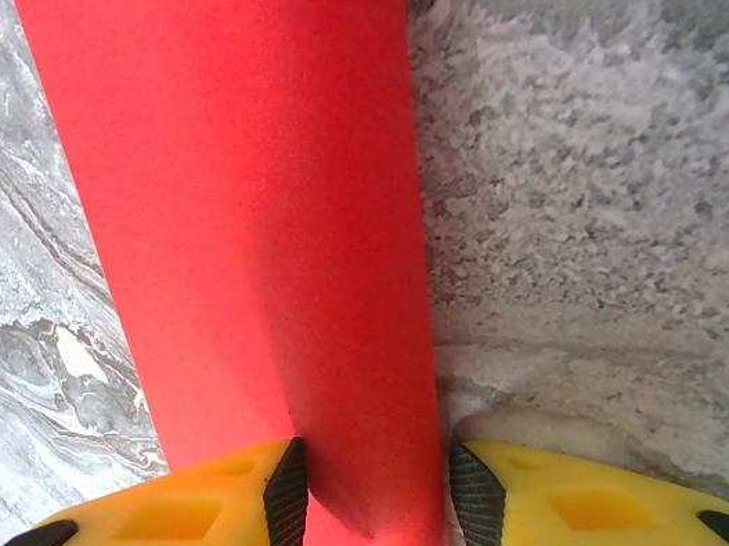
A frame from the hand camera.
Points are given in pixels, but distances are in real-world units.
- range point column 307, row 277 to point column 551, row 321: 4 cm
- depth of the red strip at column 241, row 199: 9 cm
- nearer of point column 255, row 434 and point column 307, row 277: point column 307, row 277
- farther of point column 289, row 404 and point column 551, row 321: point column 289, row 404
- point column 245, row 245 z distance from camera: 9 cm
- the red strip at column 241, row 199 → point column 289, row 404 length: 4 cm
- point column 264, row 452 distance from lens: 8 cm
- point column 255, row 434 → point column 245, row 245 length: 5 cm
